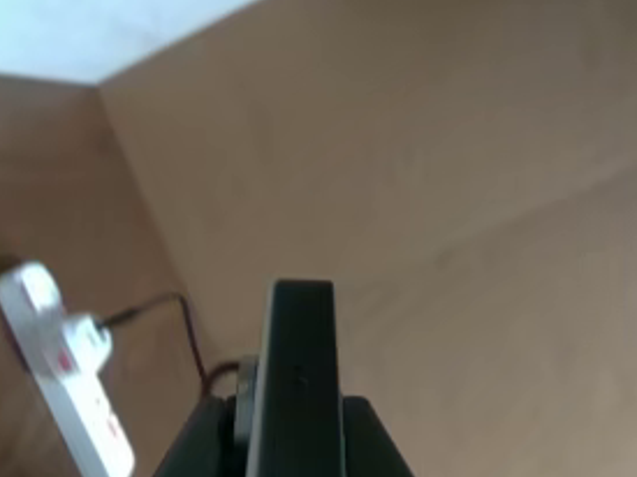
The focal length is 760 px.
farther of pixel (260, 68) and pixel (126, 28)	pixel (260, 68)
distance camera to pixel (601, 49) (centimetres)	93.4
viewer distance to pixel (499, 336) (centimetres)	101.5
